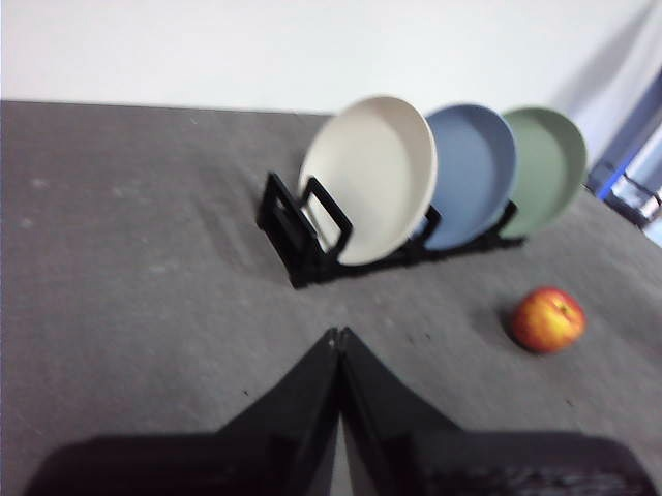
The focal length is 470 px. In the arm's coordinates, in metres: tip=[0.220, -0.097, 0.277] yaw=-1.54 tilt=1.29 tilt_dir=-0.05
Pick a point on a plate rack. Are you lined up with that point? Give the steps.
Plate rack: pixel (294, 226)
Where the gripper would land if lowered vertically: below the image
Offset right in the image: about 0.005 m
Offset up in the image: about 0.365 m
Image right, in the arm's axes = (cos(yaw), sin(yaw)) = (cos(-1.54), sin(-1.54)) = (0.031, -1.000)
Image up, in the arm's axes = (-sin(yaw), cos(yaw)) = (1.000, 0.031)
Move = offset right * image right + offset up * image up = 0.005 * (0.031, -1.000) + 0.365 * (1.000, 0.031) = (0.365, 0.006) m
Target = tip + move = (0.220, -0.097) + (0.365, 0.006) = (0.585, -0.091) m
Distance to move = sqrt(0.365^2 + 0.006^2) = 0.365 m
Lined up (within 0.02 m)? 0.365 >= 0.02, so no
